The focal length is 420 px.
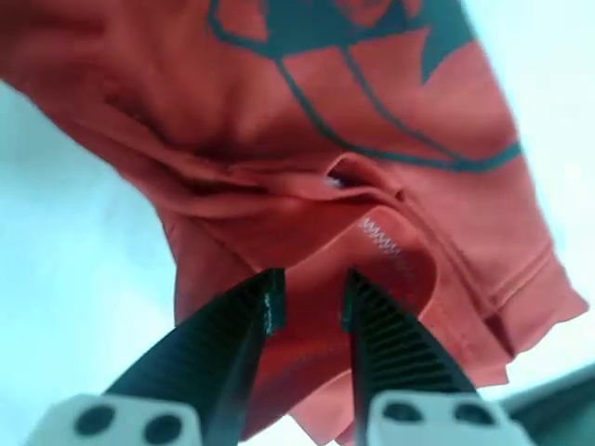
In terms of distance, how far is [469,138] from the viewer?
0.143 metres

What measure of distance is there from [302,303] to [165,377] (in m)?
0.068

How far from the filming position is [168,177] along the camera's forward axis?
143mm

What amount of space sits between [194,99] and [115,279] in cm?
8.5

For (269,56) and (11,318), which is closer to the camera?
(269,56)

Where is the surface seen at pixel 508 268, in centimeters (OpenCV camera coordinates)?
(7.4, 1.6, 15.4)

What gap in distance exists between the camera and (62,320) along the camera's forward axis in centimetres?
18.6

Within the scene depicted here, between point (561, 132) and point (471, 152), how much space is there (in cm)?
3.4

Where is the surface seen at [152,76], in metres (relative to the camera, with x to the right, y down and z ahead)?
(-0.051, -0.049, 0.139)

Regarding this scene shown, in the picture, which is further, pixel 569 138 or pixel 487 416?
pixel 569 138

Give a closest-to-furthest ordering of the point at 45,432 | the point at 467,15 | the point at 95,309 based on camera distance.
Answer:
the point at 45,432 < the point at 467,15 < the point at 95,309

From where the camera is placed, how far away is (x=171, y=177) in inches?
5.63

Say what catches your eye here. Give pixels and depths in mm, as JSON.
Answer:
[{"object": "red shirt", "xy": [371, 241], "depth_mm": 143}]

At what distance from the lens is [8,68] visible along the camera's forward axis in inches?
5.18

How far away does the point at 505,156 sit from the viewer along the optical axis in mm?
142

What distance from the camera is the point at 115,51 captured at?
0.135 meters

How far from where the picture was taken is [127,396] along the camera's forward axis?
0.261 ft

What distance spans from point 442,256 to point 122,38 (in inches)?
5.15
